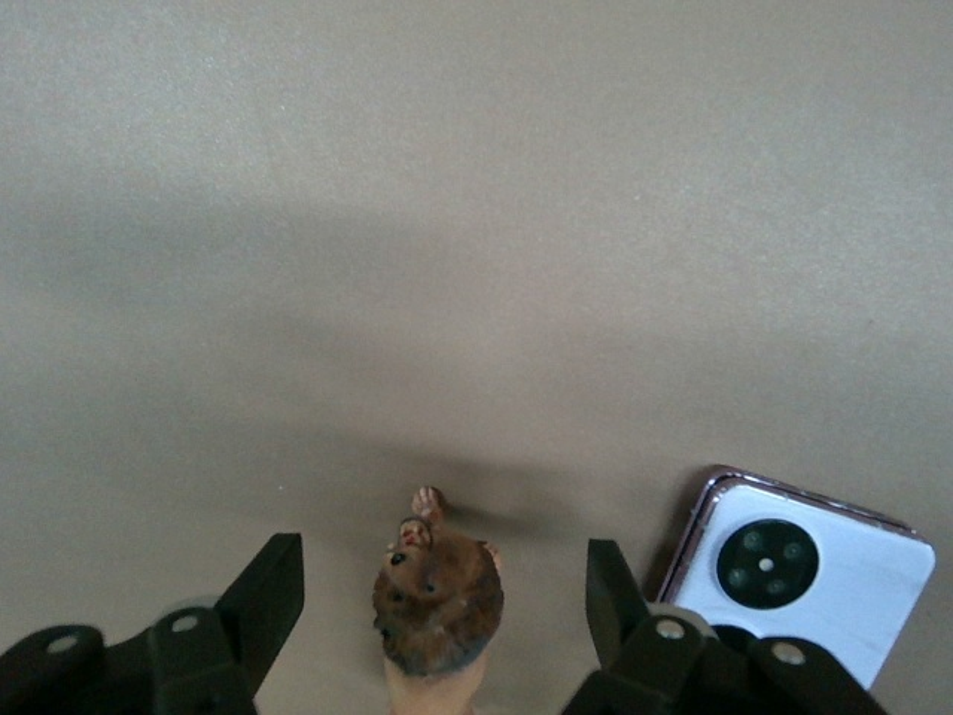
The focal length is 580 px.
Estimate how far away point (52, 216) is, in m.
0.19
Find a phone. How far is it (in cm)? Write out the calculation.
Position in the image: (776, 559)
Opposite edges: (688, 525), (907, 614)
Span in the image = sqrt((907 - 688)^2 + (614 - 525)^2) = 236 px
Real span: about 7.4 cm
Distance = focal length * real span / span in the image = 580 * 7.4 / 236 = 18.2 cm
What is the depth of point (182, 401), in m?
0.20
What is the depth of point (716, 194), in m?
0.18
